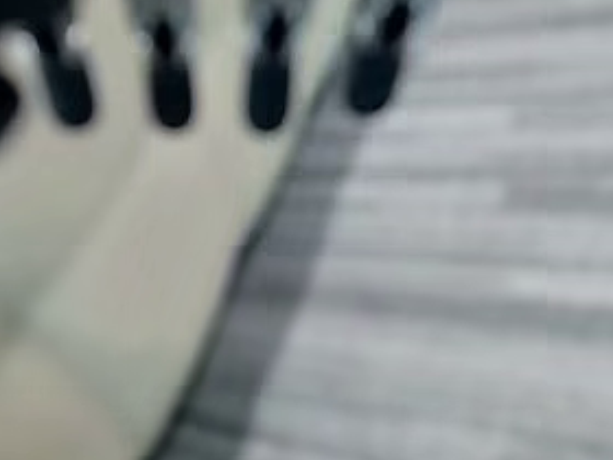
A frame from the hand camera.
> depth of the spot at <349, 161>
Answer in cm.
The spot at <349, 161> sits about 67.5 centimeters away.
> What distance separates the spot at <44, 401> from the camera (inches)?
It's about 14.0 inches away.
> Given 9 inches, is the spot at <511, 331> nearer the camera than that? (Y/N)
N
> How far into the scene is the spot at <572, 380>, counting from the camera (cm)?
The depth is 46.6 centimeters.
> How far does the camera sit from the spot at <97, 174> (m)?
Maybe 0.402 meters.
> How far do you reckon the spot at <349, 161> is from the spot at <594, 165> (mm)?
Straight line: 209 millimeters.
